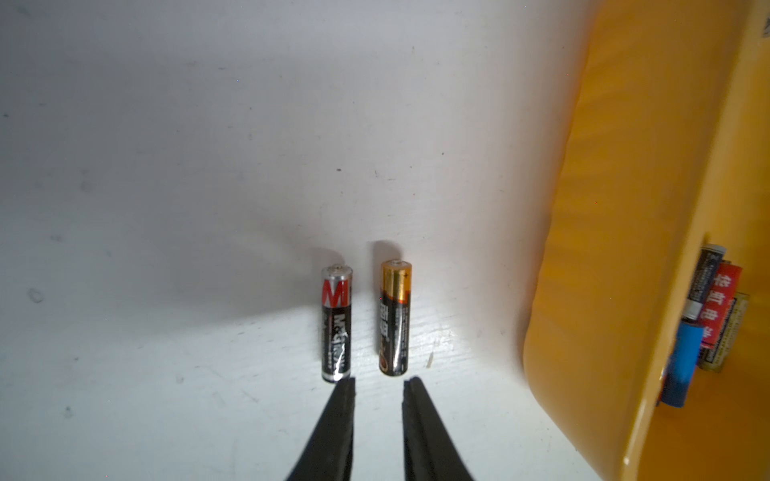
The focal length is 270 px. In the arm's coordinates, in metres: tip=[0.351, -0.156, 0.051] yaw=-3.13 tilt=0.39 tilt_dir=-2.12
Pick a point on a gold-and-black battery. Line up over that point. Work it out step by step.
Gold-and-black battery: pixel (394, 319)
Where the gripper would land: (365, 335)
Offset right in the picture ≈ 0.011 m
Offset up in the picture ≈ 0.012 m
Picture right, in the arm's axes = (cos(yaw), sin(yaw)) = (cos(-3.13), sin(-3.13)) = (-1.000, -0.012)
Picture up, in the arm's axes = (-sin(yaw), cos(yaw)) = (0.012, -1.000)
Move = offset right * picture right + offset up * picture up = 0.011 * (-1.000, -0.012) + 0.012 * (0.012, -1.000) = (-0.011, -0.012) m
New position = tip + move = (0.351, -0.156) + (-0.011, -0.012) = (0.340, -0.168) m
Distance to move = sqrt((-0.011)^2 + (-0.012)^2) = 0.016 m
Already lined up (within 0.02 m)? 0.016 < 0.02, so yes
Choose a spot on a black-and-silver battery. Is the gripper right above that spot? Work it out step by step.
Black-and-silver battery: pixel (336, 329)
Where the gripper would land: (365, 335)
Offset right in the picture ≈ -0.015 m
Offset up in the picture ≈ 0.010 m
Picture right, in the arm's axes = (cos(yaw), sin(yaw)) = (cos(-3.13), sin(-3.13)) = (-1.000, -0.012)
Picture up, in the arm's axes = (-sin(yaw), cos(yaw)) = (0.012, -1.000)
Move = offset right * picture right + offset up * picture up = -0.015 * (-1.000, -0.012) + 0.010 * (0.012, -1.000) = (0.015, -0.010) m
New position = tip + move = (0.351, -0.156) + (0.015, -0.010) = (0.366, -0.166) m
Distance to move = sqrt(0.015^2 + (-0.010)^2) = 0.018 m
Lined up (within 0.02 m)? 0.018 < 0.02, so yes
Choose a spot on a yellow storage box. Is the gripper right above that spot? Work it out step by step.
Yellow storage box: pixel (604, 249)
Where the gripper would land: (365, 335)
Offset right in the picture ≈ 0.085 m
Offset up in the picture ≈ 0.043 m
Picture right, in the arm's axes = (cos(yaw), sin(yaw)) = (cos(-3.13), sin(-3.13)) = (-1.000, -0.012)
Picture up, in the arm's axes = (-sin(yaw), cos(yaw)) = (0.012, -1.000)
Move = offset right * picture right + offset up * picture up = 0.085 * (-1.000, -0.012) + 0.043 * (0.012, -1.000) = (-0.084, -0.044) m
New position = tip + move = (0.351, -0.156) + (-0.084, -0.044) = (0.267, -0.200) m
Distance to move = sqrt((-0.084)^2 + (-0.044)^2) = 0.095 m
Lined up (within 0.02 m)? 0.095 >= 0.02, so no
